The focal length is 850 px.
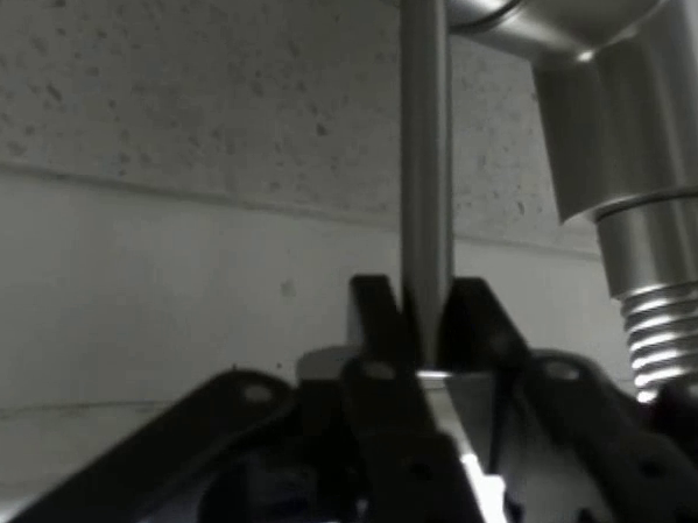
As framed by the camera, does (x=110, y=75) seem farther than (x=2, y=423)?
Yes

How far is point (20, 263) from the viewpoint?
0.167 metres

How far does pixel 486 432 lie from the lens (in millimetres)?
122

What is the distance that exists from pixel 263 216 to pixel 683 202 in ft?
0.330

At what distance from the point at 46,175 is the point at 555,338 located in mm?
202

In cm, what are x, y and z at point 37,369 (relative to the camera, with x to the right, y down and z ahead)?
(-6.3, 2.2, 16.7)

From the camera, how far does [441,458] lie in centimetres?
9.9

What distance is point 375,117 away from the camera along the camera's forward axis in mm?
259

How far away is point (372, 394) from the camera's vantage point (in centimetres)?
11.8

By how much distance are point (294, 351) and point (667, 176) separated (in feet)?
0.324

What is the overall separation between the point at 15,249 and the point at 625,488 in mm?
123

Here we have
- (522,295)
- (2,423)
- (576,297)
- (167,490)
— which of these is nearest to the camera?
(167,490)

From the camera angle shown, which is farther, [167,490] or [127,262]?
[127,262]

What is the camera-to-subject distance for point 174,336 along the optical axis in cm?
19.4

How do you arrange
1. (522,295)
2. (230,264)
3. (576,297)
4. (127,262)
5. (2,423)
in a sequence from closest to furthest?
1. (2,423)
2. (127,262)
3. (230,264)
4. (522,295)
5. (576,297)

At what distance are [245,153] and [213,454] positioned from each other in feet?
0.413

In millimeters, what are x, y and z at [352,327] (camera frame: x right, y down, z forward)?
(0, 12, 162)

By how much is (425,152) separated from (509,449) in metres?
0.067

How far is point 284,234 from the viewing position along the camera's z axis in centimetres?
22.6

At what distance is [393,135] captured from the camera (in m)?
0.265

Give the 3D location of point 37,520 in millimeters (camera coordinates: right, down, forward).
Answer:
(-33, 28, 90)

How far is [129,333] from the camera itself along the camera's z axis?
7.28 inches

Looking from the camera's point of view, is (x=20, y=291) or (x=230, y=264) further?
(x=230, y=264)
